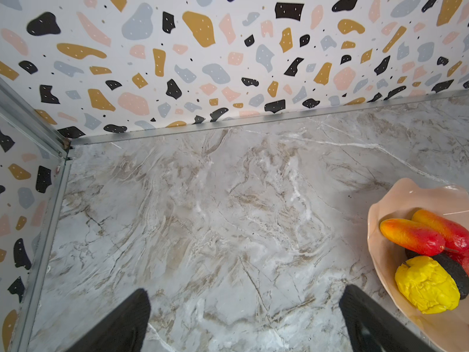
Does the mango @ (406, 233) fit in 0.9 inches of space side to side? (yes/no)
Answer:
no
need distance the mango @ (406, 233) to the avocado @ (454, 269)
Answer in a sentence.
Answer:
Measured point to point, the mango @ (406, 233) and the avocado @ (454, 269) are 3.2 inches apart.
